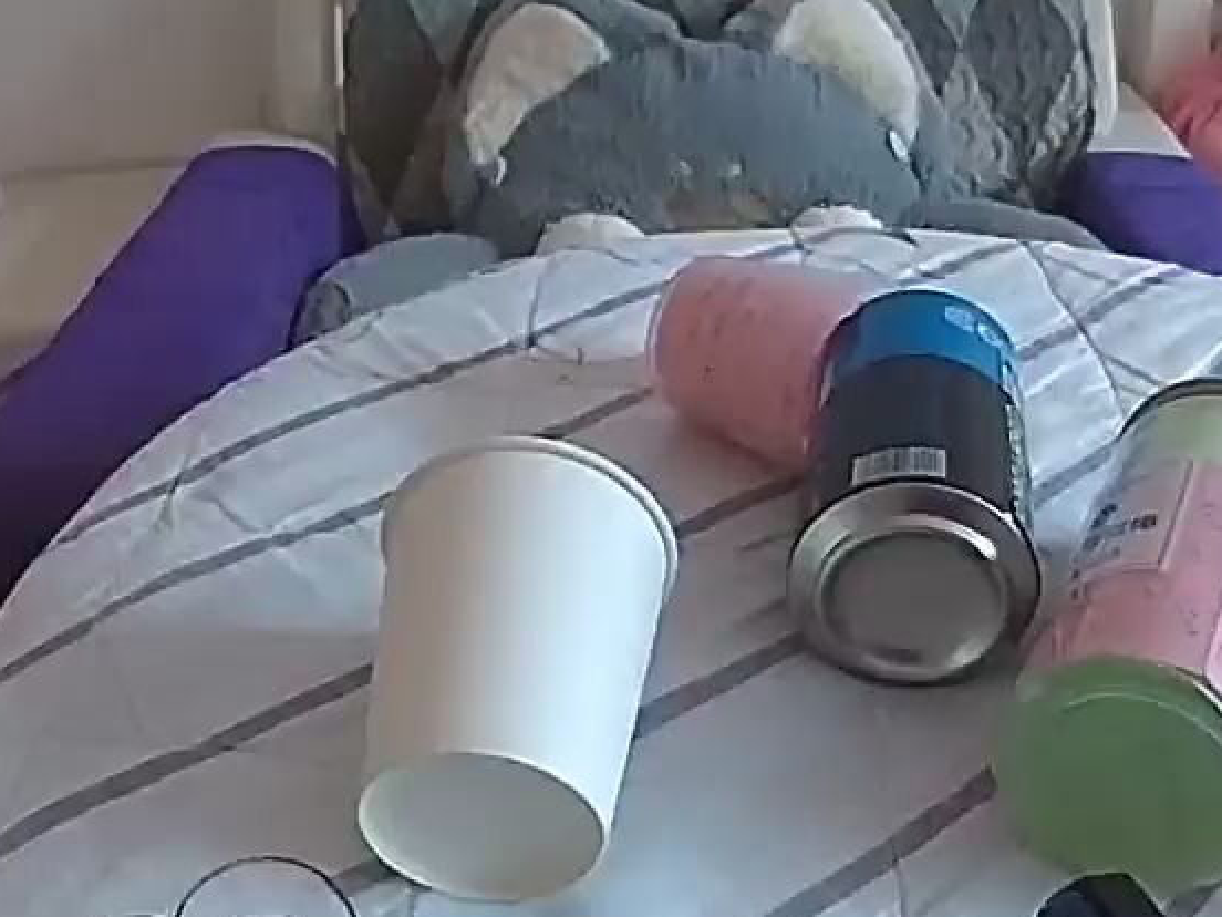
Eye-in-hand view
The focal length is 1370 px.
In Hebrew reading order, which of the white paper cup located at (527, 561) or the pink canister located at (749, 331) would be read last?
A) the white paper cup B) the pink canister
A
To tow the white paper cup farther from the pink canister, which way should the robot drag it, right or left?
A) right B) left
B
